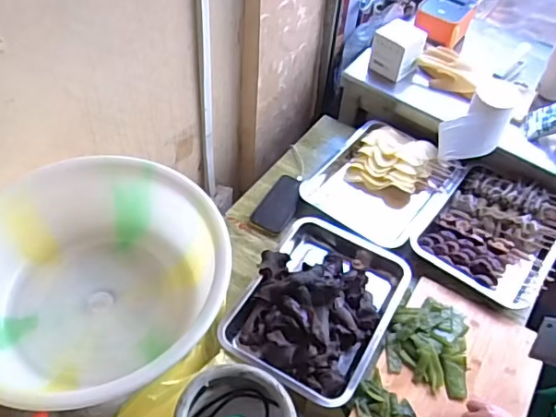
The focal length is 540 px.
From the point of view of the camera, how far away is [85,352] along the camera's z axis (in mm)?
832

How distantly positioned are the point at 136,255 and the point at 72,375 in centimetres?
26.1

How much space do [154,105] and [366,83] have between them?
0.57m

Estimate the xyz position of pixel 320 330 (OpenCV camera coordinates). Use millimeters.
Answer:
(75, 216, 965)

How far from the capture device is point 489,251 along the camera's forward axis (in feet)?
4.28

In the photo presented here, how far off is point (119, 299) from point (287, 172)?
55.6cm

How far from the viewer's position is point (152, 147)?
1195mm

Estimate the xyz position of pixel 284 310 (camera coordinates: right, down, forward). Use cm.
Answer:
(1.2, 19.0, 101.6)

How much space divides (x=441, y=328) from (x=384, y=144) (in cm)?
46.7

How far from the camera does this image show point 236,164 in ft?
4.98

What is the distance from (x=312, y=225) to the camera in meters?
1.19

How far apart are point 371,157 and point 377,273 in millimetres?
303

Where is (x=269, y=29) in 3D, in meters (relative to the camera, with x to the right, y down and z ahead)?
(-0.019, -0.408, 1.242)

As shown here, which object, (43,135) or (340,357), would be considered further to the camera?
(340,357)

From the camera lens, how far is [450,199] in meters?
1.38

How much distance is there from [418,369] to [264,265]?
34.8cm

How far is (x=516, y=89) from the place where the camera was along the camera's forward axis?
52.00 inches

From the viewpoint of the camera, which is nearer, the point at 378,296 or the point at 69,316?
the point at 69,316

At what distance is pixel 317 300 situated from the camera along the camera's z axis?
1009 mm

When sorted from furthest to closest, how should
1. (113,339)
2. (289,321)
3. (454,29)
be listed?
(454,29) > (289,321) > (113,339)

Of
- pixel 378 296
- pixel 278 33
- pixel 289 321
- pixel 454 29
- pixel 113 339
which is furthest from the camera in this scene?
pixel 454 29

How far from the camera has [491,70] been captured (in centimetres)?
144.8

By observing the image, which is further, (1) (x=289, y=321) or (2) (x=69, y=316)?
(1) (x=289, y=321)
